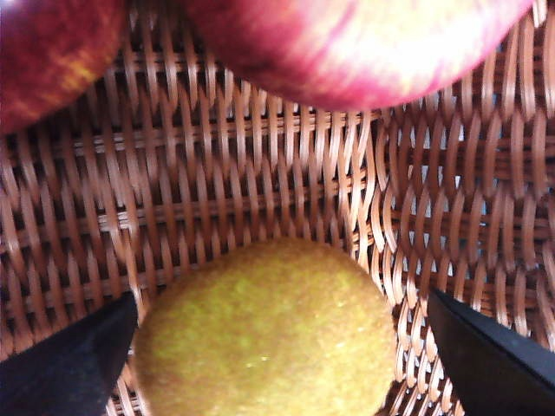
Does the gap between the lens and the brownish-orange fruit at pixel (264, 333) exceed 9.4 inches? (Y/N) N
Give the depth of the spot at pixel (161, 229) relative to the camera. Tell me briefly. Roughly 4.9 inches.
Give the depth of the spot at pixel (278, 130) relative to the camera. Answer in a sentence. The depth is 5.0 inches.
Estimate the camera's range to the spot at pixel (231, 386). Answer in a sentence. It's about 3.8 inches away.
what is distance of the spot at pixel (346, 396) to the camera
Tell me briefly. Looks like 4.2 inches.
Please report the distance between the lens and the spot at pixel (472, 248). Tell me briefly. Somewhere near 4.6 inches.
